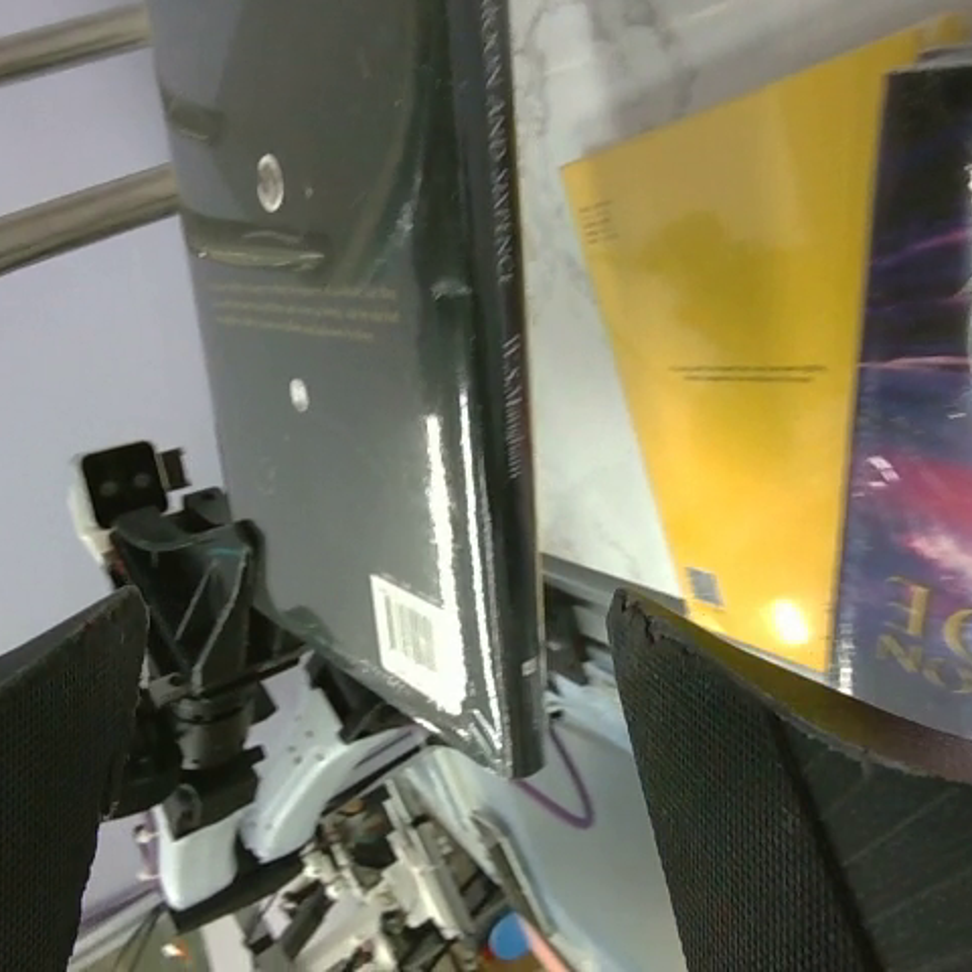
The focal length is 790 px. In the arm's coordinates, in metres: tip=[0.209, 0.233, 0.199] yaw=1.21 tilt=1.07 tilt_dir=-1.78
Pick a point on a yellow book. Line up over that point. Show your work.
Yellow book: pixel (721, 223)
Going straight down, the gripper lands at: (925, 311)
Gap right in the image ≈ -0.073 m
Gap up in the image ≈ -0.032 m (measured in the arm's xy plane; from this camera angle, the point appears above the landing spot)
Image right, in the arm's axes = (cos(yaw), sin(yaw)) = (cos(1.21), sin(1.21)) = (0.353, 0.936)
Image up, in the arm's axes = (-sin(yaw), cos(yaw)) = (-0.936, 0.353)
Move = gap right × image right + gap up × image up = -0.073 × (0.353, 0.936) + (-0.032) × (-0.936, 0.353) = (0.004, -0.080) m
New position = tip + move = (0.209, 0.233) + (0.004, -0.080) = (0.213, 0.153) m
Length of the move = √(0.004² + (-0.080)²) = 0.080 m
Lined up already (within 0.02 m)? 0.080 ≥ 0.02, so no
